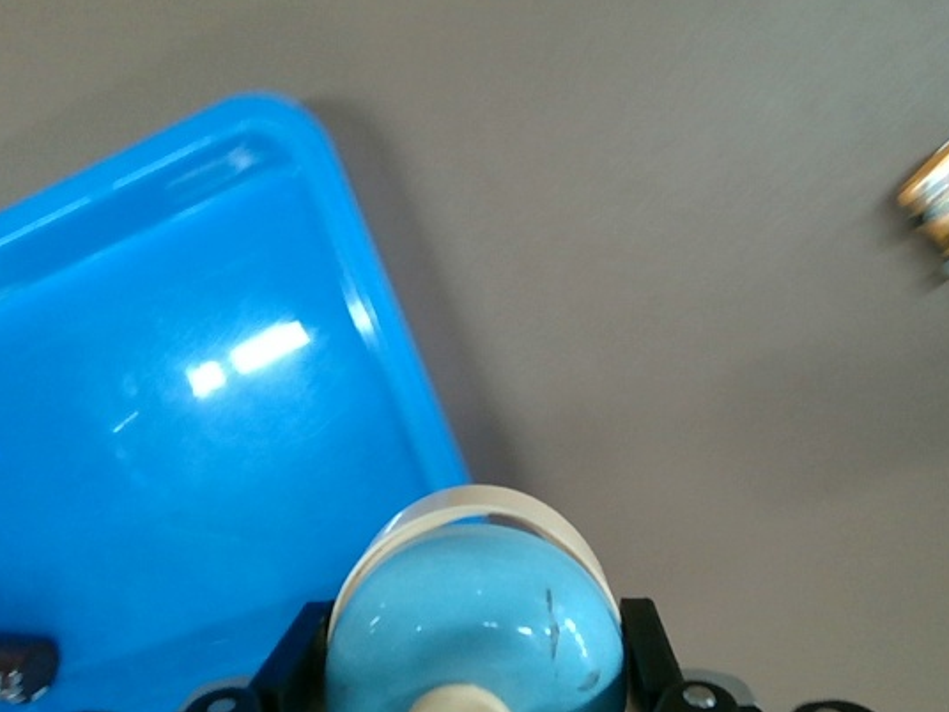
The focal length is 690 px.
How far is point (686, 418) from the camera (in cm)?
30.3
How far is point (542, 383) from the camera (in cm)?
30.9
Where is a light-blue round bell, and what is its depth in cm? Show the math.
Position in the image: (478, 665)
Edges: (328, 642), (622, 642)
Size in the image = 622 - 328 = 294 px
Real size ≈ 5.6 cm
Distance from the camera = focal length × real size / size in the image = 690 × 5.6 / 294 = 13.1 cm
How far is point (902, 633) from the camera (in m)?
0.30
